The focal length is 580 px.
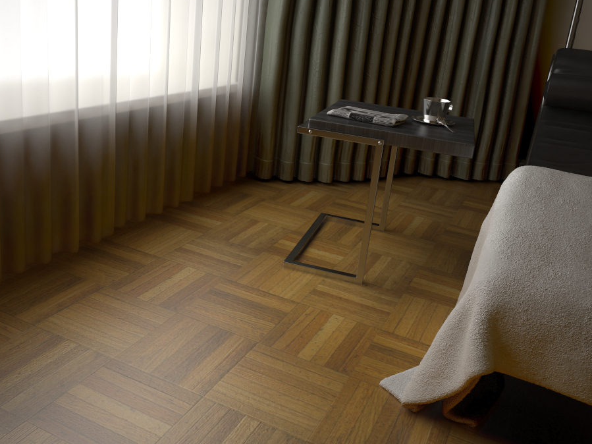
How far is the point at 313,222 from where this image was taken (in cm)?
243

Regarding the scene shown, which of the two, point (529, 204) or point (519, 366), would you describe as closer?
point (519, 366)

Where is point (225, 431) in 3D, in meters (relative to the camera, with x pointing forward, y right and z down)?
(1.25, -0.15, 0.44)

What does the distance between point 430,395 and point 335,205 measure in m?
1.43

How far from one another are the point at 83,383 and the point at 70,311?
1.06 ft

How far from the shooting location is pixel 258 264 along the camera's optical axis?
201 centimetres

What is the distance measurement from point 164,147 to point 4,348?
955 millimetres

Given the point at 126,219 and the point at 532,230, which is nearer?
the point at 532,230

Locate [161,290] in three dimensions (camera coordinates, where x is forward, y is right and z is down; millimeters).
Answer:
(1773, -408, 205)

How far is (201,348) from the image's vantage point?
1.52 metres

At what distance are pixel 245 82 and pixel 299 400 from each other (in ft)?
5.47

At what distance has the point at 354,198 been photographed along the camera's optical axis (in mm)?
2793

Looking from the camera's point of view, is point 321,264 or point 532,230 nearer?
point 532,230

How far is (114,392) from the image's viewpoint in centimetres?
132

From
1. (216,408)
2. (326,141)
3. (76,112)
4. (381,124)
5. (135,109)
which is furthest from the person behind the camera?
(326,141)

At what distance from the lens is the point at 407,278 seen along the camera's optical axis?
2035 mm

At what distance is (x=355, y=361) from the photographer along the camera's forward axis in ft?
5.04

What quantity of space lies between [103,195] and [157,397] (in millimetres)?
832

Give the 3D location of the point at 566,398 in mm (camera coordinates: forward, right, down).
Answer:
(1491, 674, 437)

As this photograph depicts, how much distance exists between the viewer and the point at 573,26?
2.58m

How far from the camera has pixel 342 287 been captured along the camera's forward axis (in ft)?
6.29

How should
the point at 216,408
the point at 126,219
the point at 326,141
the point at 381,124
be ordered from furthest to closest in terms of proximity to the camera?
the point at 326,141 > the point at 126,219 > the point at 381,124 > the point at 216,408

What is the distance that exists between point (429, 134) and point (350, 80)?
3.59 ft
